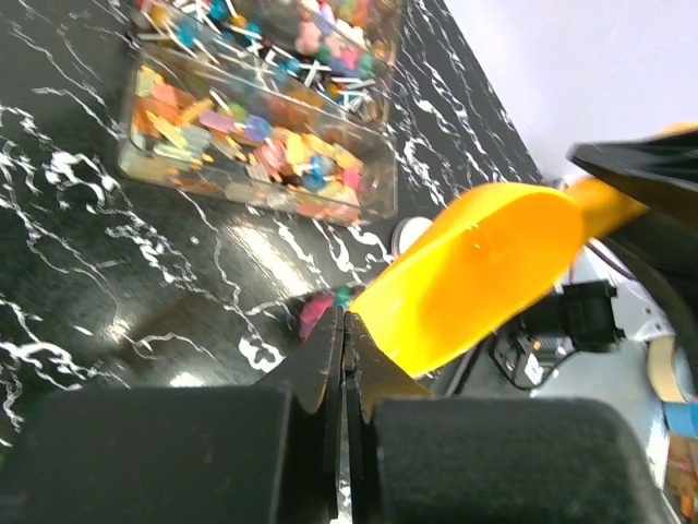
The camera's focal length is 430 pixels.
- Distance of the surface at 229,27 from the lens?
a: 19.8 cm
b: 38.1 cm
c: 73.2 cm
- b
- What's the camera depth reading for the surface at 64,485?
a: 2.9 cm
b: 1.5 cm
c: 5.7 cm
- a
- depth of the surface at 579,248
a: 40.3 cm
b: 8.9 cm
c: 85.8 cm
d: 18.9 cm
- d
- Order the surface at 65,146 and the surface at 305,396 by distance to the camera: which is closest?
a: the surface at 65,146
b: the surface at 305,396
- b
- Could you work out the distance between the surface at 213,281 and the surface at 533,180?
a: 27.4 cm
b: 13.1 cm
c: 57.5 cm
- c
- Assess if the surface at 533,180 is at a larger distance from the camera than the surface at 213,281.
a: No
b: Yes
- b
